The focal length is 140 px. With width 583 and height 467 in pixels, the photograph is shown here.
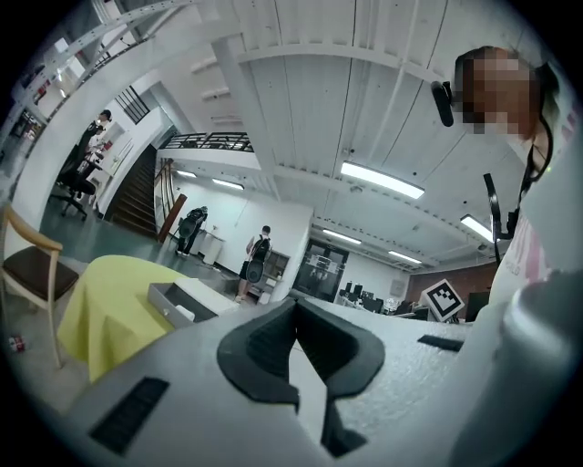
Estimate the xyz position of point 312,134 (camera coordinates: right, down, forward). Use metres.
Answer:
(0.292, -1.483, 1.843)

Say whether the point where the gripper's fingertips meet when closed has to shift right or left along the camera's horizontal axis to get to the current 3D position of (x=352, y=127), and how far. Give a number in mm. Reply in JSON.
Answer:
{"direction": "right", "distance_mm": 768}

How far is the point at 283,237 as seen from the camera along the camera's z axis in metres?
3.622

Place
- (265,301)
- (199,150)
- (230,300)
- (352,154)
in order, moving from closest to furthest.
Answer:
(230,300)
(352,154)
(265,301)
(199,150)

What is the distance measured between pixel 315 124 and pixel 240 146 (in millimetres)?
2853

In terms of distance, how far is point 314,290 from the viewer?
5574 mm

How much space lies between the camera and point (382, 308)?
2168 mm

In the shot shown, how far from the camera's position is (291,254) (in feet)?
11.344

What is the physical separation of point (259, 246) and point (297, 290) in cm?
371.2

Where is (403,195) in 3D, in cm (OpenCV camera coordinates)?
(206.9, -68.3, 217.0)

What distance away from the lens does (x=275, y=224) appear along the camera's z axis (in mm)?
3760

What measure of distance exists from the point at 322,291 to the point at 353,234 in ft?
9.322

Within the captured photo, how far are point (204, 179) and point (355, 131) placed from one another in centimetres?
533.0

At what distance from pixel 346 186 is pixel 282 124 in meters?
1.590

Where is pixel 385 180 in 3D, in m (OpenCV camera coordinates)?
(1.215, -0.681, 1.565)

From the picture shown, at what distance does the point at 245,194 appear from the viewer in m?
4.198

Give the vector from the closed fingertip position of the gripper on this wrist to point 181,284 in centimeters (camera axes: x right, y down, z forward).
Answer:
(-44.0, 14.9, 31.8)

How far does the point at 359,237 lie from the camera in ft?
13.885

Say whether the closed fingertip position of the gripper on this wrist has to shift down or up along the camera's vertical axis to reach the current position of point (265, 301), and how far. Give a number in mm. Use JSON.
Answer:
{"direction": "down", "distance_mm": 1458}

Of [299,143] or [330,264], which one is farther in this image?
[330,264]

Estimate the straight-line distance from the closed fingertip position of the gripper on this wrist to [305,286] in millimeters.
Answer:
6021

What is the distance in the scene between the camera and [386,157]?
5.476 ft

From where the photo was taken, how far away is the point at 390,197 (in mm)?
2355

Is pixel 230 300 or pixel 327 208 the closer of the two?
pixel 230 300

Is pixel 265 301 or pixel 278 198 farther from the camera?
pixel 278 198

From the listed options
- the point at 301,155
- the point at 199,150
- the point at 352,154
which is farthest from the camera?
the point at 199,150

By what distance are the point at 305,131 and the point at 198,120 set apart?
24.903ft
